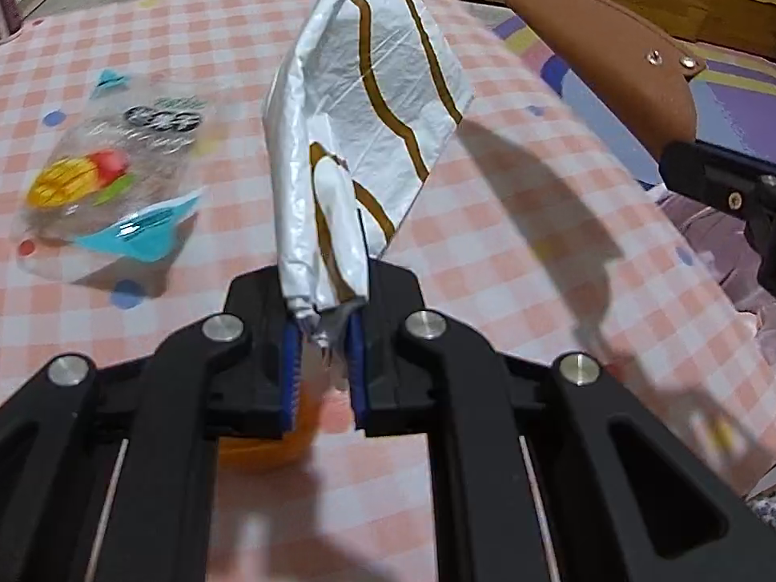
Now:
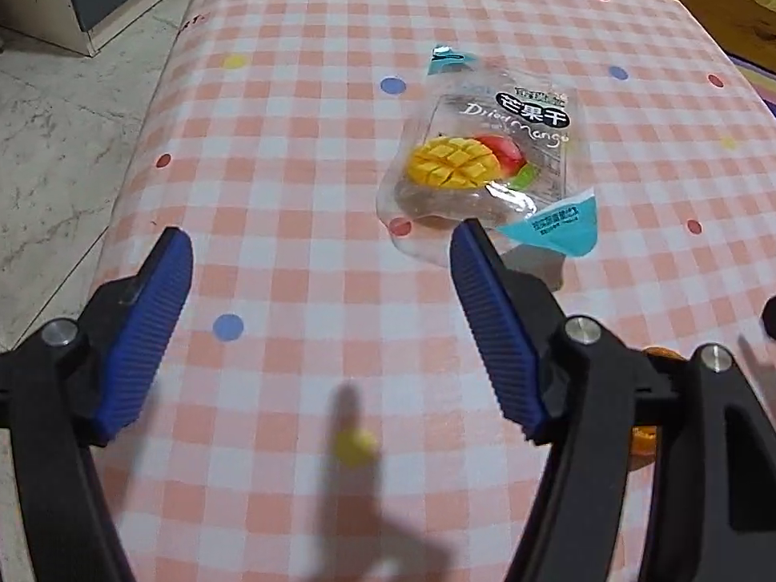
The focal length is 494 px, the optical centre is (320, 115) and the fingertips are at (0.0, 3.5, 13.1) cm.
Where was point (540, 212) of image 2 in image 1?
[126, 220]
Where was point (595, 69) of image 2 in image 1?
[270, 61]
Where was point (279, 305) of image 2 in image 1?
out of view
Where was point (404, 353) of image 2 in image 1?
[16, 355]
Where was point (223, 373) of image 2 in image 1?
out of view
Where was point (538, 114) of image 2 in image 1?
[168, 121]
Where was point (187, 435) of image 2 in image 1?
out of view
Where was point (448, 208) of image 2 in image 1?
[53, 225]
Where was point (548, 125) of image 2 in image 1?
[175, 130]
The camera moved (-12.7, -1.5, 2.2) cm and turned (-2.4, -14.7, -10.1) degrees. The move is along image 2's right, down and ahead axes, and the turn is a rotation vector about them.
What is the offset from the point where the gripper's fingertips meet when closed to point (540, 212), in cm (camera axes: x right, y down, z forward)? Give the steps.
Same point in image 1: (126, 220)
Lens distortion: too large to triangulate
Depth by eye ≈ 18.8 cm
Right of the camera ≈ 9.1 cm
Down from the camera ≈ 4.0 cm
Offset = (right, down, depth) − fingertips = (9.1, 4.0, 18.8) − (0.0, 3.5, 13.1) = (9.1, 0.5, 5.7) cm
Would the fingertips close on that exact spot? no
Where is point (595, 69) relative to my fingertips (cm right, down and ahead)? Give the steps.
Same point in image 1: (270, 61)
Lens distortion: too large to triangulate
Depth by eye ≈ 29.3 cm
Right of the camera ≈ 18.4 cm
Down from the camera ≈ -3.1 cm
Offset = (right, down, depth) − fingertips = (18.4, -3.1, 29.3) − (0.0, 3.5, 13.1) = (18.4, -6.6, 16.2) cm
Would the fingertips close on that exact spot? no
